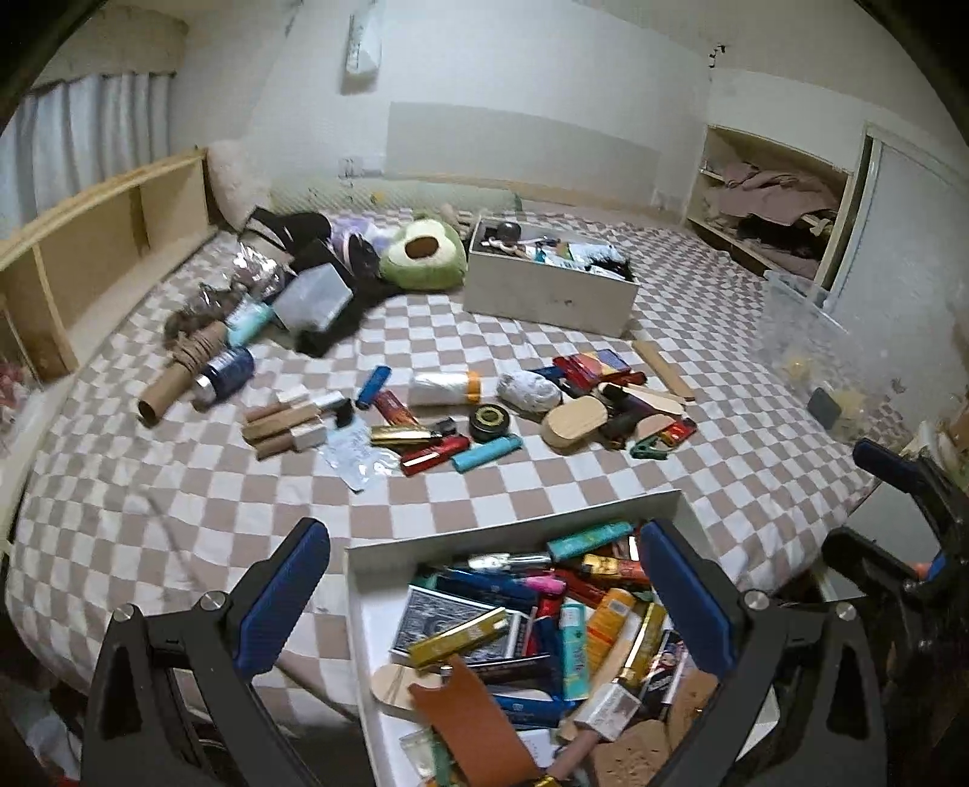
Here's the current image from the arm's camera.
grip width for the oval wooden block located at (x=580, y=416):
47 millimetres
